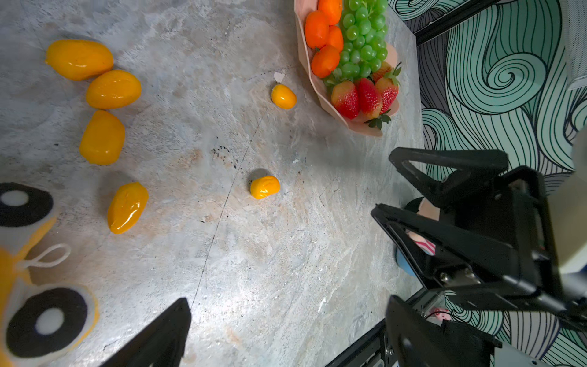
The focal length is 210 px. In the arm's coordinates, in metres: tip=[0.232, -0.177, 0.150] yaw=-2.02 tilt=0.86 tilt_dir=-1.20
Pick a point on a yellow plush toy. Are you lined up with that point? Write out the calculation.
Yellow plush toy: at (49, 314)
Spot straight below the gripper: (197, 258)
Gap right in the picture ≈ -0.088 m
Gap up in the picture ≈ -0.006 m
Picture right, in the arm's axes = (cos(yaw), sin(yaw)) = (cos(-2.02), sin(-2.02)) = (-0.434, -0.901)
Picture up, in the arm's axes = (-sin(yaw), cos(yaw)) = (0.901, -0.434)
Move = gap right × picture right + gap up × picture up = -0.088 × (-0.434, -0.901) + (-0.006) × (0.901, -0.434) = (0.033, 0.082) m
New position = tip + move = (0.232, -0.177) + (0.033, 0.082) = (0.265, -0.095) m
Distance to move = √(0.033² + 0.082²) = 0.088 m
Lined up (within 0.02 m)? 0.088 ≥ 0.02, so no
